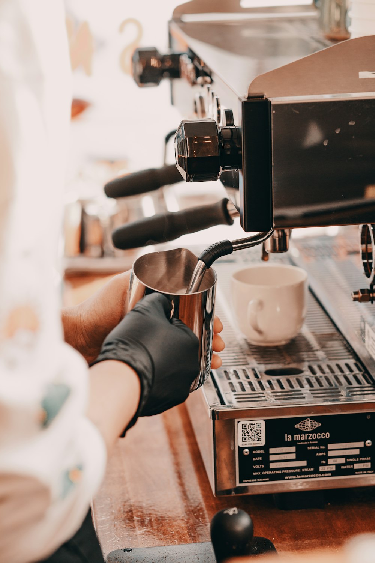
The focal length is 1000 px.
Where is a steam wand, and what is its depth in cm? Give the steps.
Pixel: (221, 252)
Opposite edges: (186, 290), (272, 228)
Span in the image = √((272 − 186)² + (290 − 228)²) = 106 px
Actual span ≈ 10.3 cm
Distance = focal length × actual span ÷ span in the image = 1000 × 10.3 ÷ 106 = 97.2 cm
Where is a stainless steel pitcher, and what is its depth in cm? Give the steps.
Pixel: (183, 304)
Opposite edges: (153, 253), (210, 370)
Span in the image = √((210 − 153)² + (370 − 253)²) = 130 px
Actual span ≈ 12.6 cm
Distance = focal length × actual span ÷ span in the image = 1000 × 12.6 ÷ 130 = 96.9 cm
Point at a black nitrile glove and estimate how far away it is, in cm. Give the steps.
Pixel: (155, 354)
Opposite edges: (140, 300), (170, 407)
Span in the image = √((170 − 140)² + (407 − 300)²) = 111 px
Actual span ≈ 9.8 cm
Distance = focal length × actual span ÷ span in the image = 1000 × 9.8 ÷ 111 = 88.3 cm
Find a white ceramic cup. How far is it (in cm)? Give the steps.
Pixel: (269, 302)
Opposite edges: (267, 345), (271, 264)
Span in the image = √((271 − 267)² + (345 − 264)²) = 81 px
Actual span ≈ 9.8 cm
Distance = focal length × actual span ÷ span in the image = 1000 × 9.8 ÷ 81 = 121.0 cm
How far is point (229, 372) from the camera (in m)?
1.157
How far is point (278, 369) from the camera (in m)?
1.160
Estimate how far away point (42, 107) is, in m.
0.740
